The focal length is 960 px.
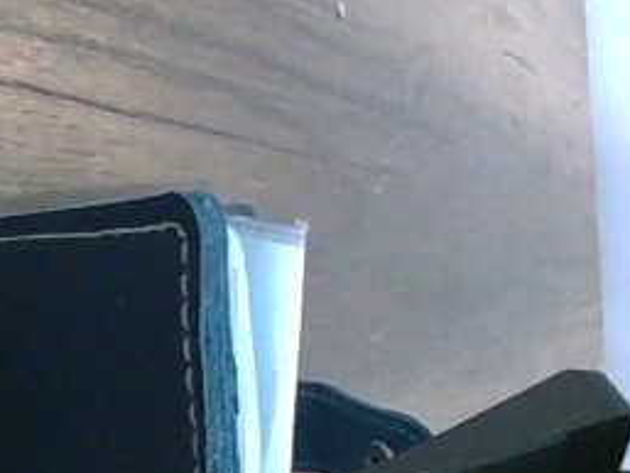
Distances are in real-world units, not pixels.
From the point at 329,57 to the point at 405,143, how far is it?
66 millimetres

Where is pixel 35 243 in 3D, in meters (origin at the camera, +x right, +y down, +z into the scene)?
(-0.039, 0.001, 0.130)

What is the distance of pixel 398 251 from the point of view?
1.104 ft

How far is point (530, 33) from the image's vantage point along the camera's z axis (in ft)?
1.801

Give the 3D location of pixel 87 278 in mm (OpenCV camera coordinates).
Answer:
(-28, 5, 117)

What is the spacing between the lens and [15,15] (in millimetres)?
170

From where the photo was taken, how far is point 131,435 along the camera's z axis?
111 millimetres

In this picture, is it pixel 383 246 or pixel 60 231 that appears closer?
pixel 60 231

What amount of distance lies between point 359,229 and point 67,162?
0.142 m

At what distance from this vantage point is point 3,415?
0.142 meters

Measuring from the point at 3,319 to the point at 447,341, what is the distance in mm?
259

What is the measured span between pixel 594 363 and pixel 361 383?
15.62 inches

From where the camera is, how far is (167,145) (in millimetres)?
211

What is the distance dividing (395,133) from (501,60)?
16.6cm

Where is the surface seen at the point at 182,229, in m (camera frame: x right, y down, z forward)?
(-0.014, -0.001, 0.099)

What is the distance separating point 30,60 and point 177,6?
55 mm

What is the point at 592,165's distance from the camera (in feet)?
2.263

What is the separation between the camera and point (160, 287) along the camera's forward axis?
101 millimetres

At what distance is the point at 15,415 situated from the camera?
138mm
